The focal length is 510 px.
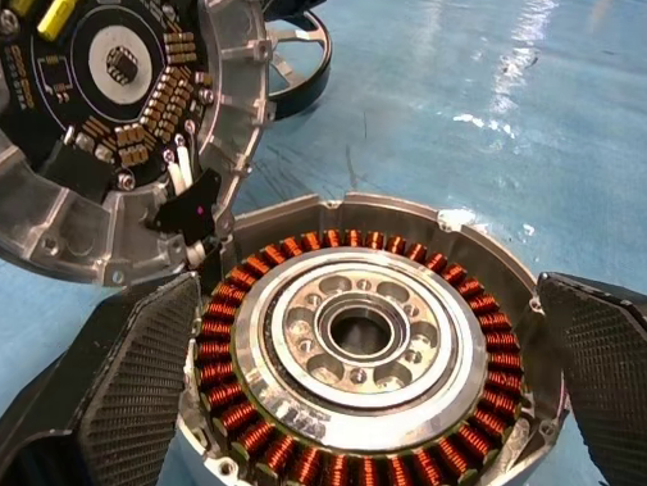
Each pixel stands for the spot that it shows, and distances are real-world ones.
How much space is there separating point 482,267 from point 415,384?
0.145ft

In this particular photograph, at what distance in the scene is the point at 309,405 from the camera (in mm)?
103

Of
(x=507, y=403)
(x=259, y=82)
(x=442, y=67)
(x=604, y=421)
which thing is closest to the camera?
(x=604, y=421)

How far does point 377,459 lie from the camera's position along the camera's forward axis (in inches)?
3.86

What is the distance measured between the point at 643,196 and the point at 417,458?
0.592ft

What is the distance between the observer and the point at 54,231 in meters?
0.091

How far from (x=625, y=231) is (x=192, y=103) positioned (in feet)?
0.561

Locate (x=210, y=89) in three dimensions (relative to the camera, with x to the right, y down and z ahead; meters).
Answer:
(-0.027, -0.037, 0.124)

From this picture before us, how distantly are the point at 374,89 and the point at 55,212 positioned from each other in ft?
0.687

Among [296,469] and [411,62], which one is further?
[411,62]

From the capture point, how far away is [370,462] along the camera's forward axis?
0.317 feet

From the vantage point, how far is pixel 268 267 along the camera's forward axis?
0.433 ft

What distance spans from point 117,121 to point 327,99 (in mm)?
167

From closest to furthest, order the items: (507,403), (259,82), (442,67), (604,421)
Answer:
(604,421) < (507,403) < (259,82) < (442,67)

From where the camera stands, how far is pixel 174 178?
0.381 feet

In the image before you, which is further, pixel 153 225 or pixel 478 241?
pixel 478 241

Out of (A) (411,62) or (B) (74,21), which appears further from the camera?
(A) (411,62)

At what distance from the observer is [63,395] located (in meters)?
0.061

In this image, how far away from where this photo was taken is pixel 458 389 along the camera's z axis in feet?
0.354

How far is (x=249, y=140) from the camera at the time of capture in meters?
0.135

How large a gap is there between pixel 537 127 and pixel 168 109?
0.203 metres

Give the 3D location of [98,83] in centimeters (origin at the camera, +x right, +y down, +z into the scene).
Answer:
(-4.4, -3.1, 9.9)

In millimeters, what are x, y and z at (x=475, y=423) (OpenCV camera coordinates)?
(32, 38, 104)
